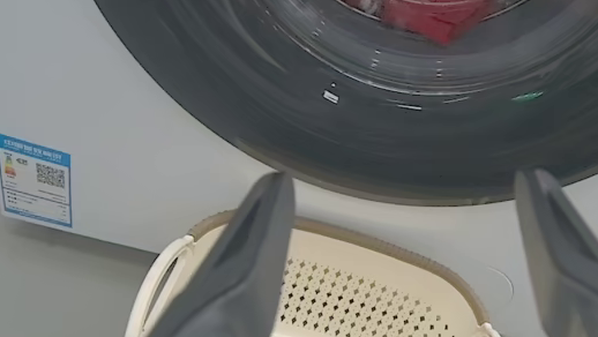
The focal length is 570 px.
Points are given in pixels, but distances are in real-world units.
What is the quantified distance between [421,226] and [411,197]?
85 mm

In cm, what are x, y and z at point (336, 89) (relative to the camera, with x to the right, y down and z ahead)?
(2.9, -6.0, 42.5)

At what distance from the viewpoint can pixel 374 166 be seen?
0.44 metres

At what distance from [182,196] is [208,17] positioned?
0.20 m

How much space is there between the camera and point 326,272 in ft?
1.83

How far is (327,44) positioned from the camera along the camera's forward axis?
42.5 cm

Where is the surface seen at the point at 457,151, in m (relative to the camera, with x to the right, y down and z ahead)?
(0.122, -0.012, 0.421)

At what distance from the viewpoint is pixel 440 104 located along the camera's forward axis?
41.0 centimetres

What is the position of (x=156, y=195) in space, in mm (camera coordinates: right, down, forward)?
(-129, 24, 557)

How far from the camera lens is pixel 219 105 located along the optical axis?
0.44m

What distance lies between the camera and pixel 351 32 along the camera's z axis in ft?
1.41

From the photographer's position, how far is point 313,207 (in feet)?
1.74

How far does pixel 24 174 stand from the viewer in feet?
1.87

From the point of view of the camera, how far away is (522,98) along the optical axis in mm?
392
